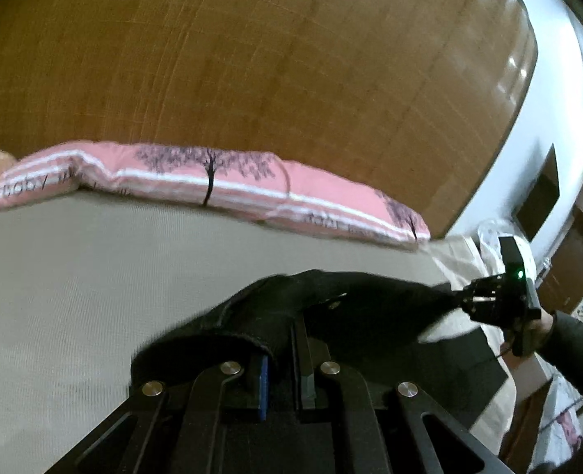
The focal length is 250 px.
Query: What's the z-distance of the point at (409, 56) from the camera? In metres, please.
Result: 0.494 metres
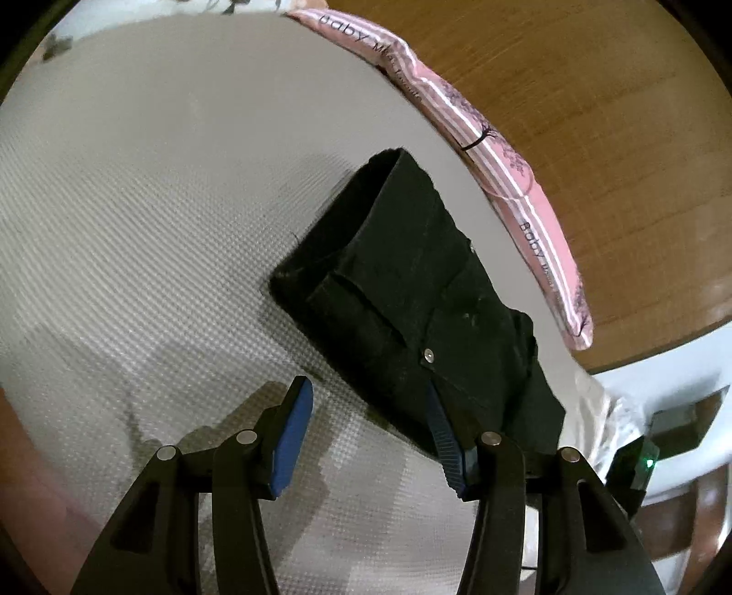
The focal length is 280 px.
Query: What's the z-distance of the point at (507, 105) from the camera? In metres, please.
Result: 0.478 metres
